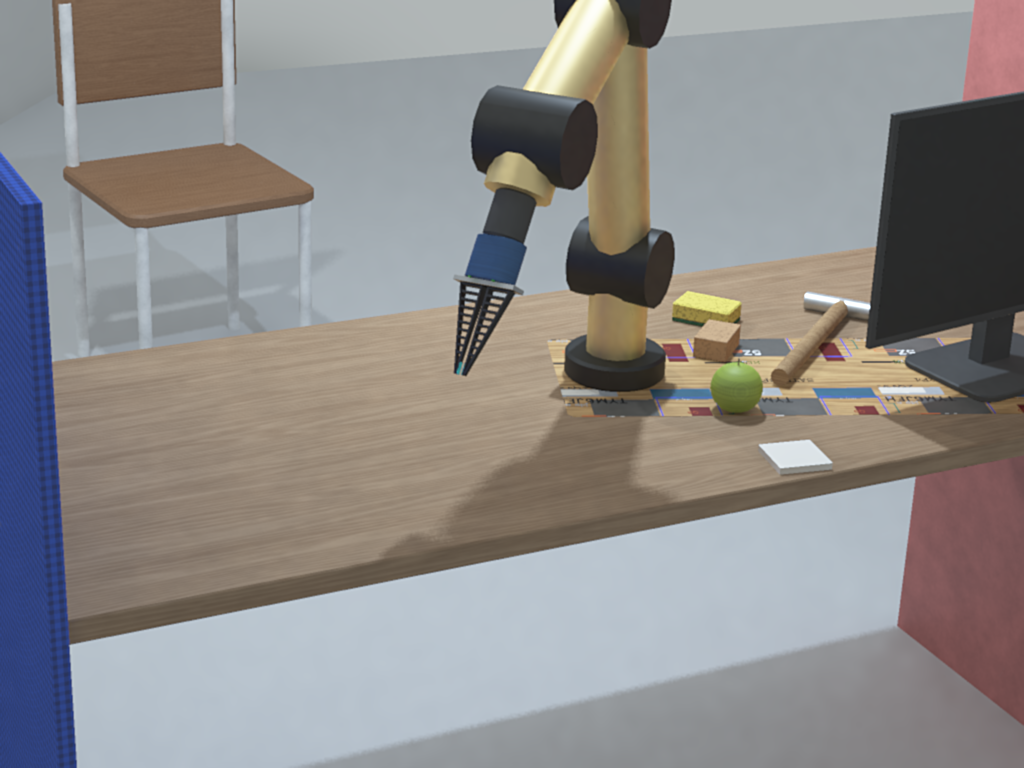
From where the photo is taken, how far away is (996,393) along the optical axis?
2.682m

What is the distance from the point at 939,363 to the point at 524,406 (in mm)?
598

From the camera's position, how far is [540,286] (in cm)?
516.9

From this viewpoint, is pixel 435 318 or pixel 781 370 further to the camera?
pixel 435 318

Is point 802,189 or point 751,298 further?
point 802,189

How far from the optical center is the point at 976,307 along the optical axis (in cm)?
271.1

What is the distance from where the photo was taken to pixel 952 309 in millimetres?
2685

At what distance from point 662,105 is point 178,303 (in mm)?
2410

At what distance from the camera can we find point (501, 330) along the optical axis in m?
2.861

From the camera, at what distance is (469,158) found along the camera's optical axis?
20.307ft

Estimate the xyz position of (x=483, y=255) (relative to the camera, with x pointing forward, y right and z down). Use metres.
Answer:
(2.287, -0.032, -0.146)

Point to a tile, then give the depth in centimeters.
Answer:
(795,457), 247.9 centimeters

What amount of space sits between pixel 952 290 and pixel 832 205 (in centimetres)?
324.8

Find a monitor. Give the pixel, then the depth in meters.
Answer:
(954, 243), 2.641 meters

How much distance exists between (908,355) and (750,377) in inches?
12.68

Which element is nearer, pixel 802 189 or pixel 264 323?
pixel 264 323

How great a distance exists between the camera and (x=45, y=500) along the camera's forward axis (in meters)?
2.001

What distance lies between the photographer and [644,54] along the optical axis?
2486 millimetres

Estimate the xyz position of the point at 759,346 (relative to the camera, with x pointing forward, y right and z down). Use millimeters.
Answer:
(2836, 349, -53)
